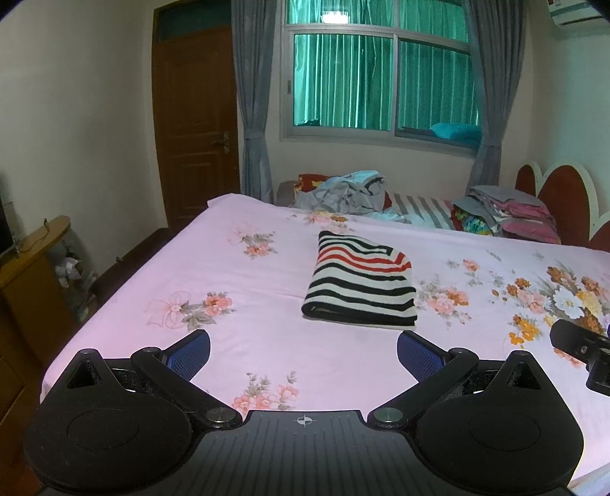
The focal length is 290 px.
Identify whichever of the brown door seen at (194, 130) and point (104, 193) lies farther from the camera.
the brown door seen at (194, 130)

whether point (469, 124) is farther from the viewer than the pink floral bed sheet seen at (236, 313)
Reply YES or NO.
YES

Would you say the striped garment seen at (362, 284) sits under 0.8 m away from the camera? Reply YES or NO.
YES

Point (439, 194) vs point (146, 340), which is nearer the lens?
point (146, 340)

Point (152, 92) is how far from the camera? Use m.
around 1.9 m

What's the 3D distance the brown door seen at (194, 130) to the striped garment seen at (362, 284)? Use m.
around 2.1 m

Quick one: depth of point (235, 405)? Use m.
around 0.4 m

